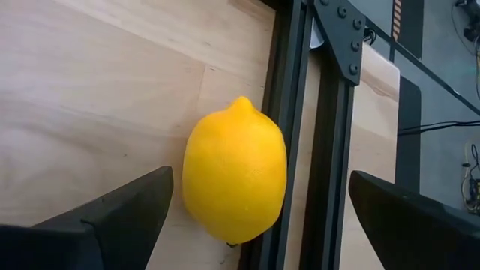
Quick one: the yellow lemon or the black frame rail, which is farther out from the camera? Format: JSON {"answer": "black frame rail"}
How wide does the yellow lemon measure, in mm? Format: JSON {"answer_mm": 61}
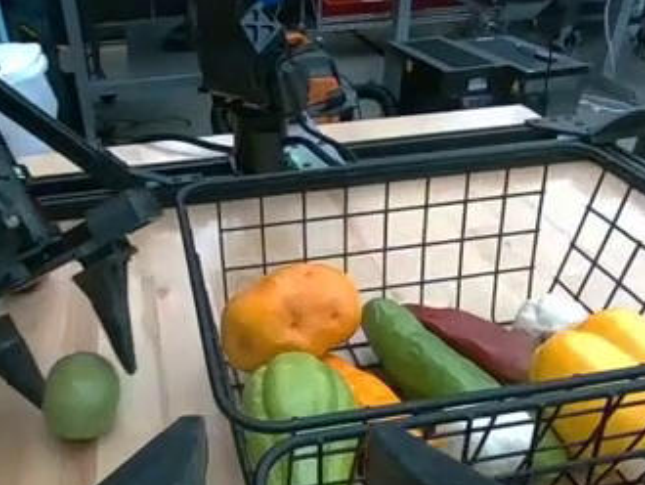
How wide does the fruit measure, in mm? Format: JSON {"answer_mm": 45}
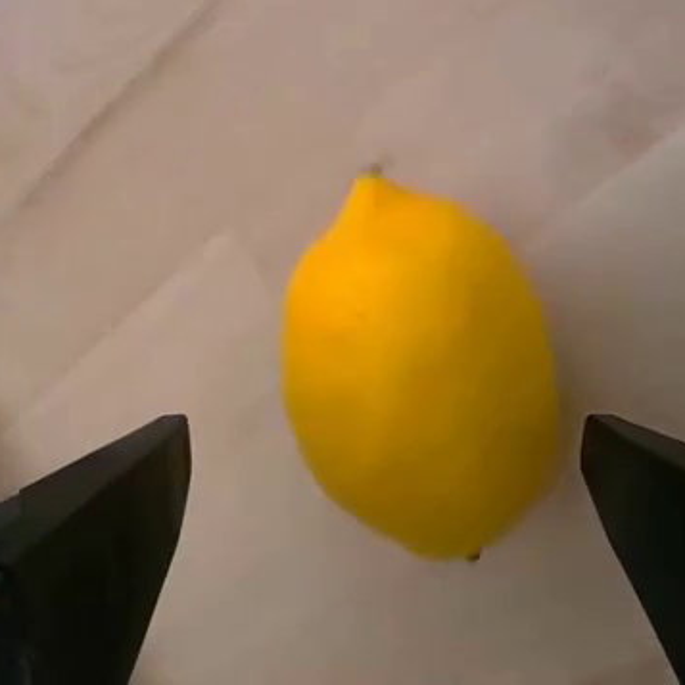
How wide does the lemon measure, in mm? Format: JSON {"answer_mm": 57}
